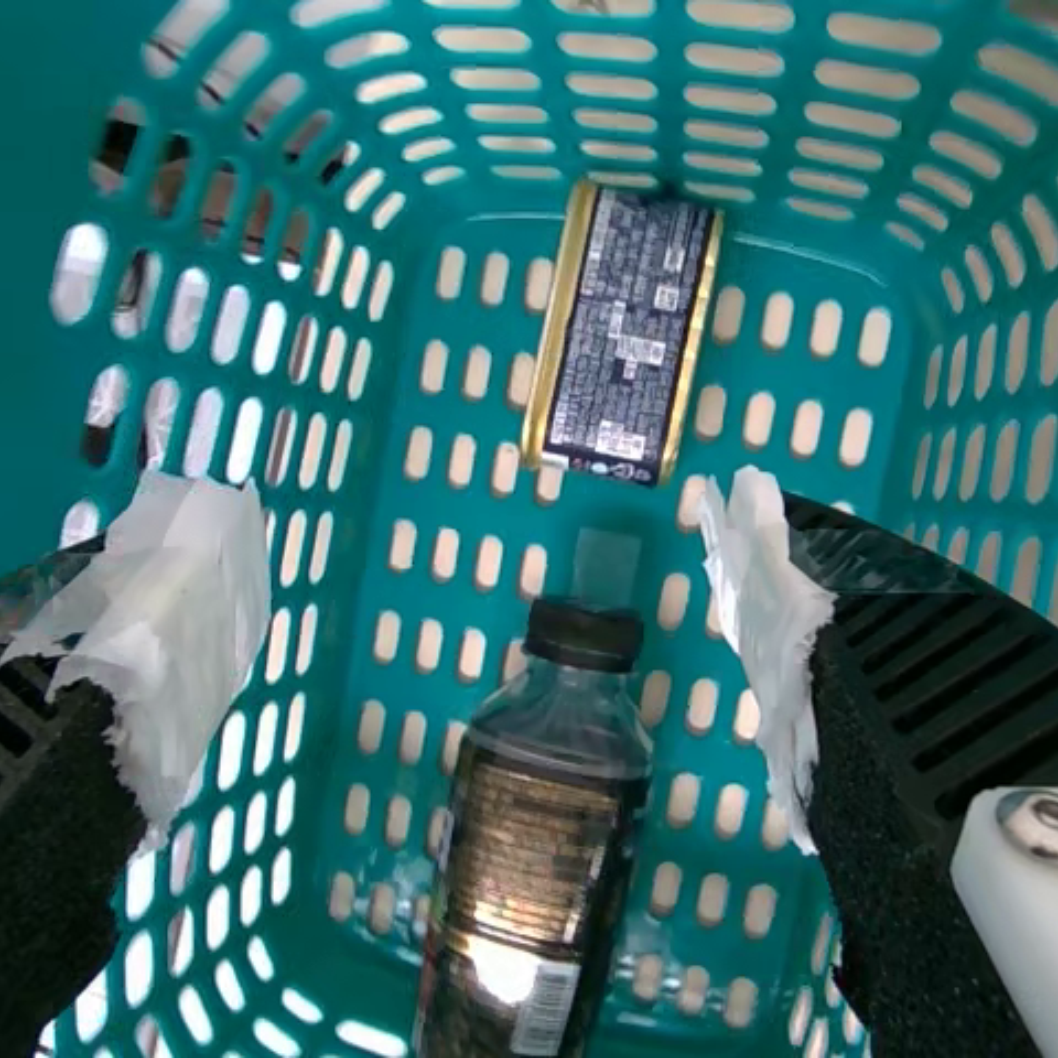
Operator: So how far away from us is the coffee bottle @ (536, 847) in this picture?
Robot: I'd estimate 26 centimetres.
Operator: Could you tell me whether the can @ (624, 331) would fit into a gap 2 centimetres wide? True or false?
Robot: false
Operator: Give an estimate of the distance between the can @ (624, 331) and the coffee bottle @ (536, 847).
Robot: They're about 16 centimetres apart.
